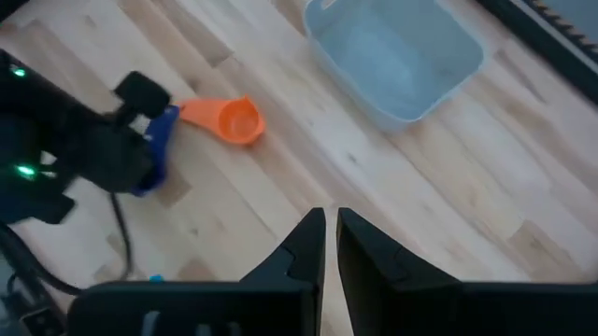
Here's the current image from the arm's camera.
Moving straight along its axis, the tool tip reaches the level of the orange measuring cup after 32.7 centimeters.
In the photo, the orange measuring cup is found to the left of the gripper.
